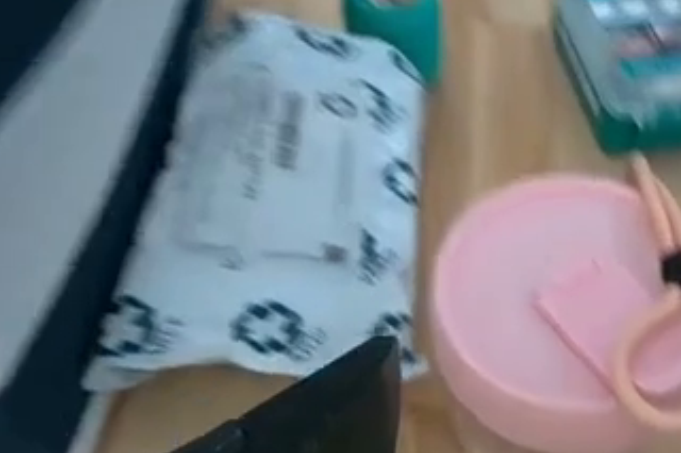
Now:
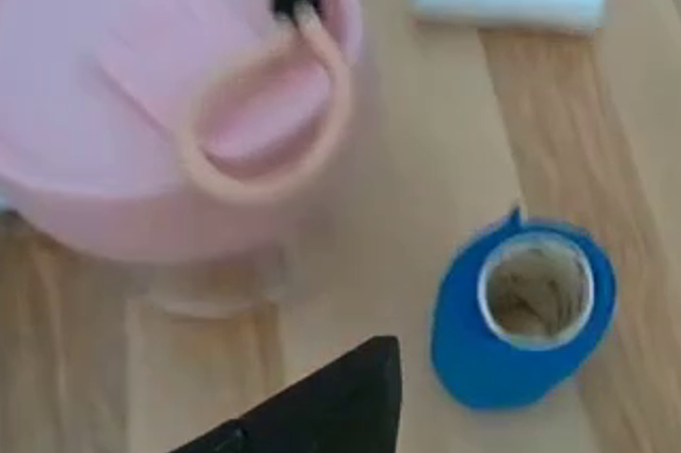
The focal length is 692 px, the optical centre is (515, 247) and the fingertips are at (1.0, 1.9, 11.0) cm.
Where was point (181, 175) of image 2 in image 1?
[614, 400]
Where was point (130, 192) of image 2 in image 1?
[574, 407]
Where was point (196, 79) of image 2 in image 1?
[620, 328]
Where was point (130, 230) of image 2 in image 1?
[567, 433]
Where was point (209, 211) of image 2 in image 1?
[628, 429]
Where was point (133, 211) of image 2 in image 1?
[576, 421]
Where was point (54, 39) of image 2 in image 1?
[507, 280]
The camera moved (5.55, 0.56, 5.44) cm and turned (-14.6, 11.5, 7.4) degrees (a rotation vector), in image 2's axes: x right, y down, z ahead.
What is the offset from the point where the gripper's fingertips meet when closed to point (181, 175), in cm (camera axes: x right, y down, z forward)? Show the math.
In image 1: (614, 400)
Lens distortion: small
With the camera's turn undone = (614, 400) rotated by (14.6, -11.5, -7.4) degrees = (480, 216)
Disparity in x = 480 - 181 = 299 px
Pixels from centre = 480 - 515 = -35 px
Depth = (focal length × move right - pixels from centre × move ahead) / disparity = (692 × 5.55 - (-35) × 5.44) / 299 = (3840.6 - (-190.4)) / 299 = 4031 / 299 = 13.5 cm
Right of the camera = (x - centre x) × depth / focal length = (181 - 515) × 13.5 / 692 = -6.5 cm
Down from the camera = (y - centre y) × depth / focal length = (175 - 247) × 13.5 / 692 = -1.4 cm
Offset = (right, down, depth) - fingertips = (-6.5, -1.4, 13.5) - (1.0, 1.9, 11.0) = (-7.5, -3.3, 2.5) cm
Is that point where the fingertips would close? no
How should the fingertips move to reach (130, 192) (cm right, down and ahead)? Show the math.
In image 1: (574, 407)
Lens distortion: small
With the camera's turn undone = (574, 407) rotated by (14.6, -11.5, -7.4) degrees = (443, 228)
Disparity in x = 443 - 130 = 313 px
Pixels from centre = 443 - 515 = -72 px
Depth = (focal length × move right - pixels from centre × move ahead) / disparity = (692 × 5.55 - (-72) × 5.44) / 313 = (3840.6 - (-391.68)) / 313 = 4232.28 / 313 = 13.5 cm
Right of the camera = (x - centre x) × depth / focal length = (130 - 515) × 13.5 / 692 = -7.5 cm
Down from the camera = (y - centre y) × depth / focal length = (192 - 247) × 13.5 / 692 = -1.1 cm
Offset = (right, down, depth) - fingertips = (-7.5, -1.1, 13.5) - (1.0, 1.9, 11.0) = (-8.5, -3.0, 2.5) cm
Is that point where the fingertips would close? no
